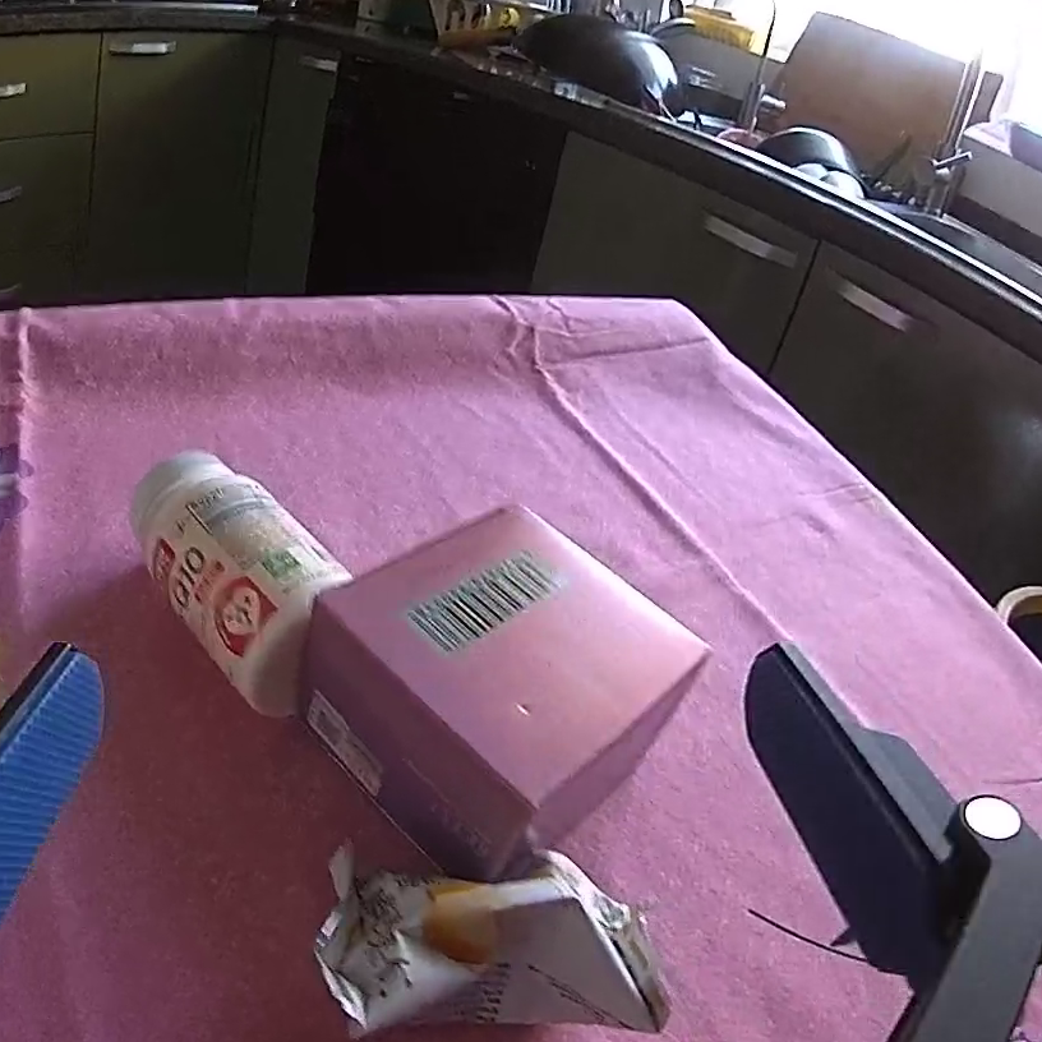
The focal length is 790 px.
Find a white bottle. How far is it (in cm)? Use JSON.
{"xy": [239, 570], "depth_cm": 20.6}
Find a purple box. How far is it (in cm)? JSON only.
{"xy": [488, 679], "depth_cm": 17.5}
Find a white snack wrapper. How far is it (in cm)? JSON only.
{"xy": [410, 950], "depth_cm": 13.3}
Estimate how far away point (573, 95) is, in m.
1.007
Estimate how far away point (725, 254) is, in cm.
86.1
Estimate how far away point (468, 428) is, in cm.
36.9
